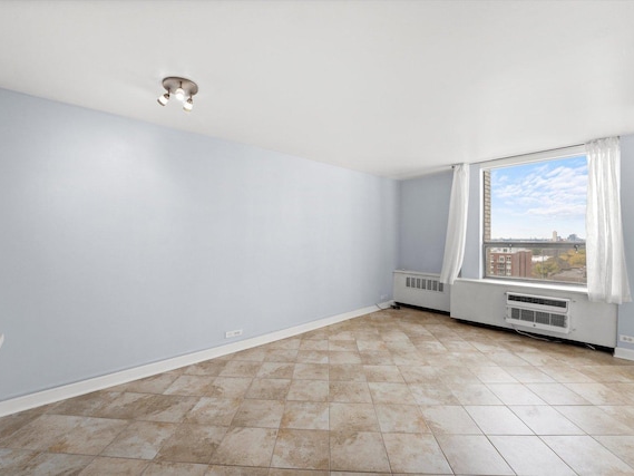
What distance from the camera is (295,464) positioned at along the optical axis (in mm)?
1656

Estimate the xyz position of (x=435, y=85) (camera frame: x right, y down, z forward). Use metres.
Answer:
(0.90, -1.17, 2.07)

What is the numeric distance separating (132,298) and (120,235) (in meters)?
0.62

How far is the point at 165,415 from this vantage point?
210cm

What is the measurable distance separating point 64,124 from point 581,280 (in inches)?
238

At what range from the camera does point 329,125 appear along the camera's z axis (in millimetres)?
2855

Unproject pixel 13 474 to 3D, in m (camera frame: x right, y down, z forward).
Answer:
(-1.77, 1.38, 1.56)

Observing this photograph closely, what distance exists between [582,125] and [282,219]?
3.50 m

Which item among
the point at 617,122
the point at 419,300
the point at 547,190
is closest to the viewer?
the point at 617,122

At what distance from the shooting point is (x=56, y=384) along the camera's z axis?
2.27 m

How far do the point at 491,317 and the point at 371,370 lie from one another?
2.42m

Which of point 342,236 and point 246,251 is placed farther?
point 342,236

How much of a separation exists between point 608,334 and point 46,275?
5.81 m

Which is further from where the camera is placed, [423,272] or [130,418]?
[423,272]

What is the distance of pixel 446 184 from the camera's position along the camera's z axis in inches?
195

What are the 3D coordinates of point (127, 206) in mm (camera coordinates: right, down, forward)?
(-1839, -302, 2601)

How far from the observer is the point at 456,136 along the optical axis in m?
3.17

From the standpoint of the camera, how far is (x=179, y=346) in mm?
2914

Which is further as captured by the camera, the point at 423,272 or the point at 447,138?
the point at 423,272

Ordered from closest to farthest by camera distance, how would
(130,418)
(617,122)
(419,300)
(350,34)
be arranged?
(350,34) < (130,418) < (617,122) < (419,300)

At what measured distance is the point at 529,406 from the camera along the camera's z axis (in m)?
2.24

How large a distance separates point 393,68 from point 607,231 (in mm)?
3289

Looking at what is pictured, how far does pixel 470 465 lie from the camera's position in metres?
1.66
